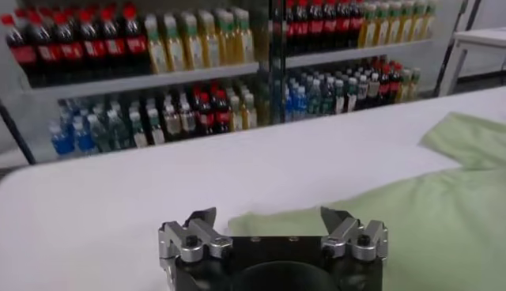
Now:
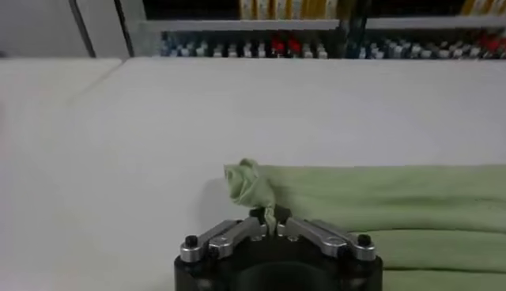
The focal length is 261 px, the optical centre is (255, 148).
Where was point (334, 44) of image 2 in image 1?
[255, 83]
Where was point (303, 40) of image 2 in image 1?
[225, 84]
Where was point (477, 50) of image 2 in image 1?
[376, 74]
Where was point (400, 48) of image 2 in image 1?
[317, 81]
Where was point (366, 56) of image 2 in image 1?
[289, 93]
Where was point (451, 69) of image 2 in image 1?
[398, 116]
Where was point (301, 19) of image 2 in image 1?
[221, 66]
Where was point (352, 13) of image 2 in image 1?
[269, 54]
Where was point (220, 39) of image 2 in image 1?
[133, 94]
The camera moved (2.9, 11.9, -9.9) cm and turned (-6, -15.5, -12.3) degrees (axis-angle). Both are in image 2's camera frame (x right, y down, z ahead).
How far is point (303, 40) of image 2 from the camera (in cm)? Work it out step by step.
Same point in image 1: (225, 84)
Lens distortion: small
Without the rotation = (225, 84) rotated by (6, 15.5, 12.3) degrees = (314, 56)
Shift in y = 56 - 40 = 16 px
Pixels from centre = 56 - 148 = -92 px
Depth = (focal length * move down - pixels from centre * move ahead) / shift = (261 * 11.9 - (-92) * (-9.9)) / 16 = (3105.9 - 910.8) / 16 = 2195.1 / 16 = 137.2 cm
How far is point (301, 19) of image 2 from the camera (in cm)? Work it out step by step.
Same point in image 1: (221, 66)
Lens distortion: small
Without the rotation = (221, 66) rotated by (6, 15.5, 12.3) degrees = (314, 36)
Shift in y = 36 - 19 = 17 px
Pixels from centre = 36 - 148 = -112 px
Depth = (focal length * move down - pixels from centre * move ahead) / shift = (261 * 11.9 - (-112) * (-9.9)) / 17 = (3105.9 - 1108.8) / 17 = 1997.1 / 17 = 117.5 cm
